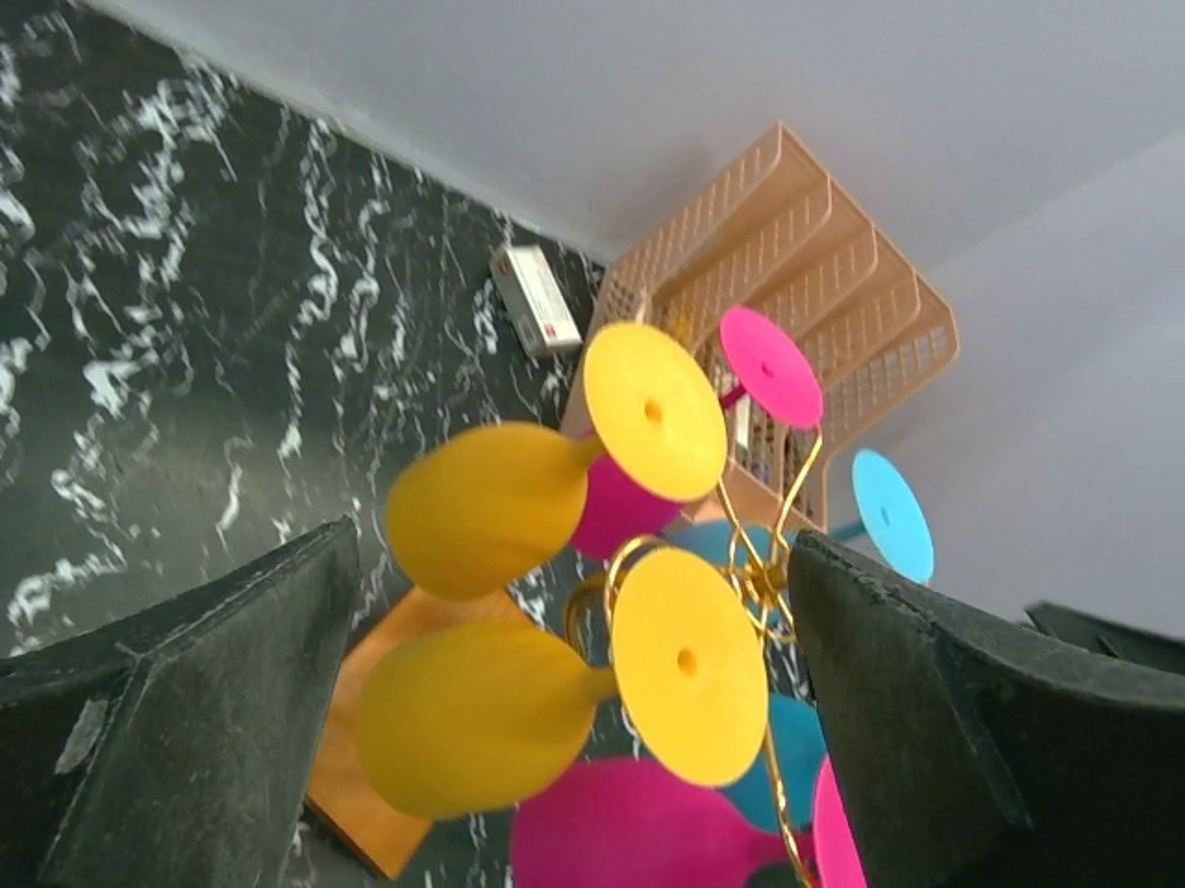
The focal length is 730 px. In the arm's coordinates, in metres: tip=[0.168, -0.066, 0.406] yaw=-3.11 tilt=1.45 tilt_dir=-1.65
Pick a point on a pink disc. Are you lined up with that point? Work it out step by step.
Pink disc: pixel (767, 361)
Where the gripper would land, going straight down: (124, 752)
Error right in the image ≈ 0.186 m
Error up in the image ≈ 0.178 m
Image right, in the arm's axes = (cos(yaw), sin(yaw)) = (cos(-3.11), sin(-3.11)) = (-1.000, -0.032)
Image up, in the arm's axes = (-sin(yaw), cos(yaw)) = (0.032, -1.000)
Move = error right × image right + error up × image up = 0.186 × (-1.000, -0.032) + 0.178 × (0.032, -1.000) = (-0.180, -0.184) m
Goal = tip + move = (0.168, -0.066) + (-0.180, -0.184) = (-0.012, -0.250) m
Distance to move = √((-0.180)² + (-0.184)²) = 0.257 m
Lined up (within 0.02 m)? 0.257 ≥ 0.02, so no
